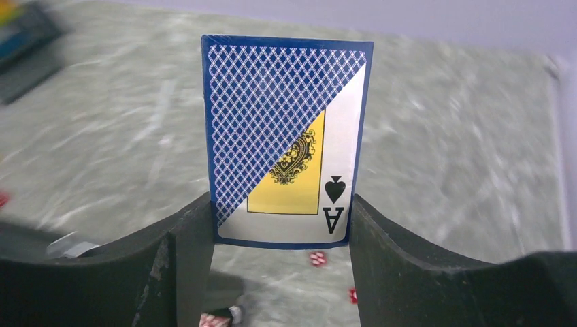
The point at <249, 57> — depth?
Answer: around 11.1 cm
The point at <277, 56>: less than 26 cm from camera?
Answer: yes
For this image, determine the depth of the point at <428, 158>.
Answer: around 45.0 cm
What distance separates the point at <316, 105> from the camera?
Answer: around 11.6 cm
What's the camera's distance to the point at <560, 182>?
Answer: around 42.5 cm
